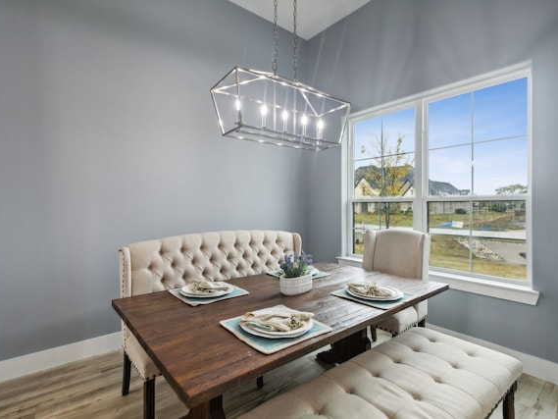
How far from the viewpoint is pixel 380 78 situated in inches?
120

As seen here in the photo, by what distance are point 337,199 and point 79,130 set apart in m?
2.64

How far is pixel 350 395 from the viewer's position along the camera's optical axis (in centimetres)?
112

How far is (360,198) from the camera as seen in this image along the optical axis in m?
3.40

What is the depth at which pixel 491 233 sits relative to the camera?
94.8 inches

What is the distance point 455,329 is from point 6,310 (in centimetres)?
346

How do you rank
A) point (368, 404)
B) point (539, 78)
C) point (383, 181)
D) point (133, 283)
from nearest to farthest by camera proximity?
1. point (368, 404)
2. point (133, 283)
3. point (539, 78)
4. point (383, 181)

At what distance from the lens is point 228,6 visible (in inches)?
121

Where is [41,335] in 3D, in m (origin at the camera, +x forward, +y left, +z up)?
(2.08, 1.75, -0.93)

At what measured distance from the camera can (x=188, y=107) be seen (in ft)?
9.15

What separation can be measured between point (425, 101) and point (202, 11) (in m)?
2.37

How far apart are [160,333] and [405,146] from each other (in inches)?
110

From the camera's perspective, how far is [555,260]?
202cm

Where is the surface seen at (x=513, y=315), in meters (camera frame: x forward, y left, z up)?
(2.19, -1.74, -0.79)

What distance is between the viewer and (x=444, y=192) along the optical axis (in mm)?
2694

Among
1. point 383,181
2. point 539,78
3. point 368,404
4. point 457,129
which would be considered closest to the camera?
point 368,404

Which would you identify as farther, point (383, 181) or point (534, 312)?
point (383, 181)

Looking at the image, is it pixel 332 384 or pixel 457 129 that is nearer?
pixel 332 384

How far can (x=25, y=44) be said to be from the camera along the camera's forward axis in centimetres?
203

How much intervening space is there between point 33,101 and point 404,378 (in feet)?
9.43

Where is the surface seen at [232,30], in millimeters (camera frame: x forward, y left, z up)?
(3111, 502, 1932)

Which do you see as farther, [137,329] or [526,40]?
[526,40]

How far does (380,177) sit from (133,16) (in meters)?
2.82
